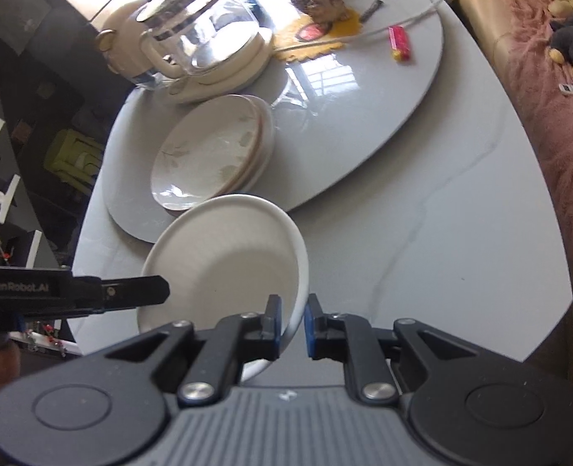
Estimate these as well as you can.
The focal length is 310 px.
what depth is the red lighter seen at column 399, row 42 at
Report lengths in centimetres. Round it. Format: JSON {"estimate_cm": 37}
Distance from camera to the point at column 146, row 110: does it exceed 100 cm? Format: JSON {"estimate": false}
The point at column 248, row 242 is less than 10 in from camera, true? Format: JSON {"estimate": true}
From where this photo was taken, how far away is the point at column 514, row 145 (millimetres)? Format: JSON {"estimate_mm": 278}
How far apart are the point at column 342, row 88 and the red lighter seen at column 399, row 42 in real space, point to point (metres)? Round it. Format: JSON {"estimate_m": 0.12}
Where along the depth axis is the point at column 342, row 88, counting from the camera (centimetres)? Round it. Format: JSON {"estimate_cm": 39}
